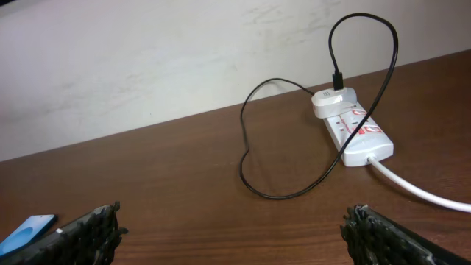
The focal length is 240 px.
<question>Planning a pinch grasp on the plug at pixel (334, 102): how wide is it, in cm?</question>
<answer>4.6 cm</answer>
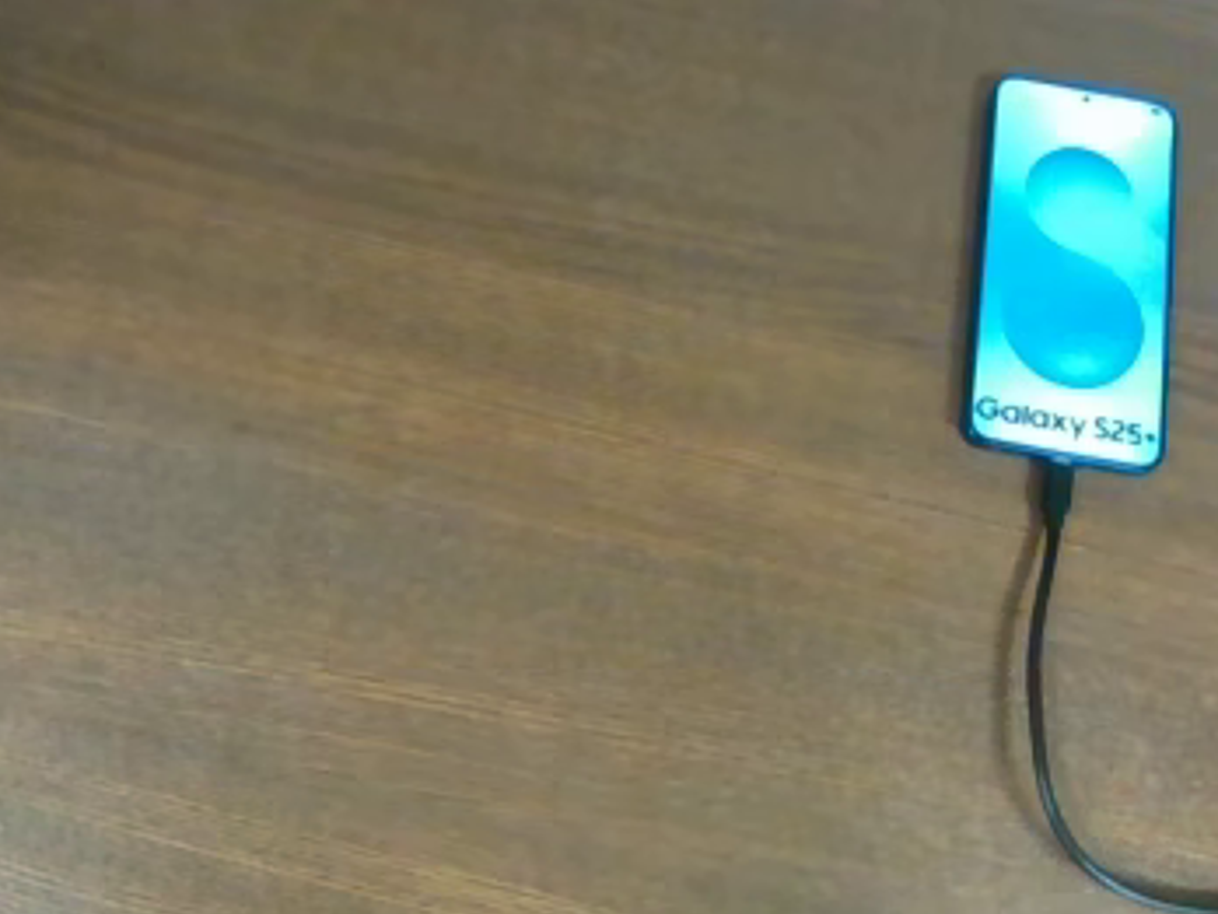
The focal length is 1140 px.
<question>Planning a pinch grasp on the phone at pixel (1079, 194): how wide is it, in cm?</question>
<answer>7.6 cm</answer>
